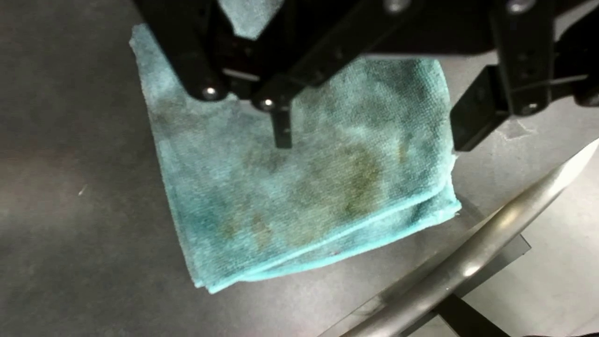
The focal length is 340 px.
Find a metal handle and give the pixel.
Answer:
[449,276]

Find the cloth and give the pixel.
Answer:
(304, 187)

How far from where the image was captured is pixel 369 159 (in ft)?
0.529
